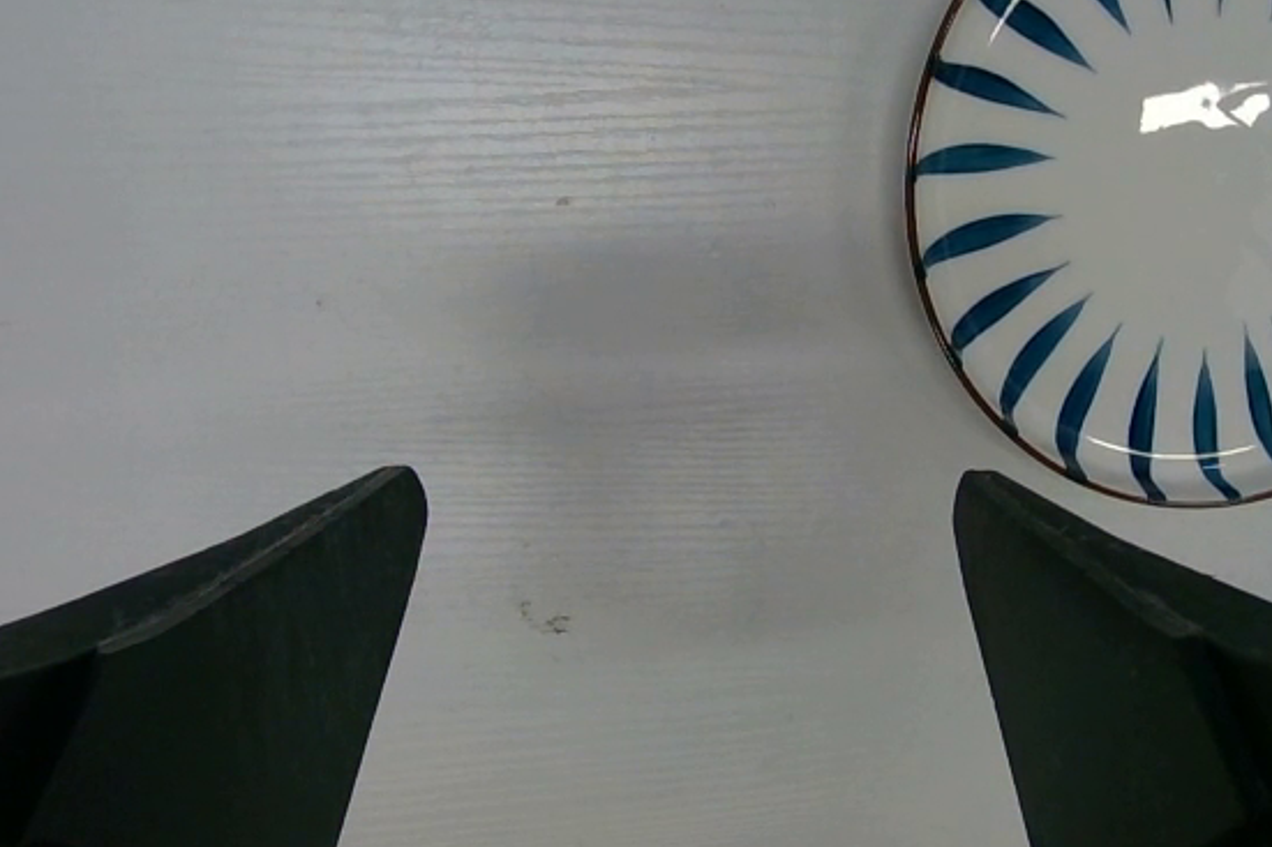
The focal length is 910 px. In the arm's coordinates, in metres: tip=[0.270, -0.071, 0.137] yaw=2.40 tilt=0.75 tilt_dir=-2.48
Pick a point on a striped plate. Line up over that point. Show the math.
Striped plate: at (1190, 167)
Where the gripper would land: (643, 381)
Offset right in the picture: about 0.166 m
Offset up in the picture: about 0.064 m
Picture right, in the arm's axes = (cos(yaw), sin(yaw)) = (cos(2.40), sin(2.40)) = (-0.737, 0.675)
Picture up, in the arm's axes = (-sin(yaw), cos(yaw)) = (-0.675, -0.737)
Move = offset right * picture right + offset up * picture up = 0.166 * (-0.737, 0.675) + 0.064 * (-0.675, -0.737) = (-0.166, 0.065) m
New position = tip + move = (0.270, -0.071) + (-0.166, 0.065) = (0.104, -0.006) m
Length of the move = sqrt((-0.166)^2 + 0.065^2) = 0.178 m
Lined up already (within 0.02 m)? 0.178 >= 0.02, so no
